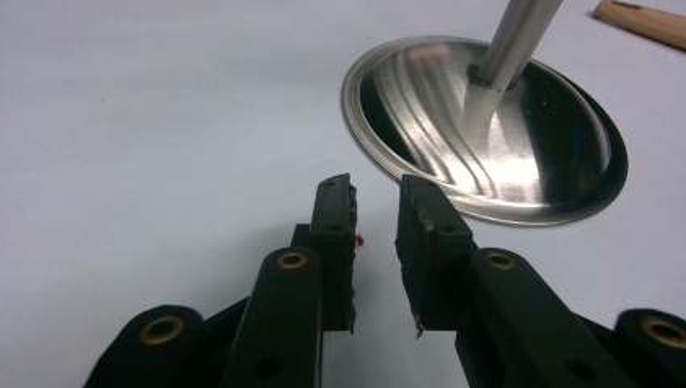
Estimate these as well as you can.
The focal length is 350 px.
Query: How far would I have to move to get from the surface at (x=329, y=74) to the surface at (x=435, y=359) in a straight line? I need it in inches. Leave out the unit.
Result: 6
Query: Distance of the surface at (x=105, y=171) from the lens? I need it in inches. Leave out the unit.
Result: 6
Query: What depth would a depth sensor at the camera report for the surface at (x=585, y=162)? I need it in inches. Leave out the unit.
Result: 7
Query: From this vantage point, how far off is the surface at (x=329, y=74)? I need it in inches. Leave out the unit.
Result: 8
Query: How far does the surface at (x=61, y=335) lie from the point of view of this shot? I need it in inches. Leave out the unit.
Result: 4
